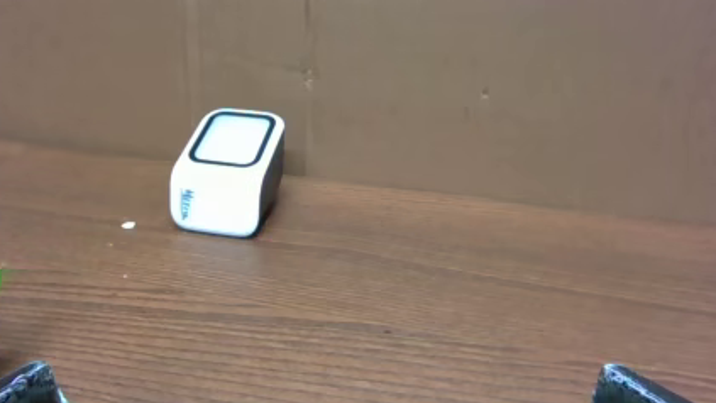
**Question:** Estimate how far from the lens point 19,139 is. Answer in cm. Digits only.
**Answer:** 72.1

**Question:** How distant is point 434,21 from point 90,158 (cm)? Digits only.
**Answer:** 45.2

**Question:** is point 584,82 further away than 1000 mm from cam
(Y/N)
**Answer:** N

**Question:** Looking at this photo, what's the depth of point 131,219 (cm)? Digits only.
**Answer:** 53.7

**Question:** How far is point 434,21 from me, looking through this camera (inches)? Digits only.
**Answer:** 22.3

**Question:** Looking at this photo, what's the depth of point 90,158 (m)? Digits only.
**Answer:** 0.676

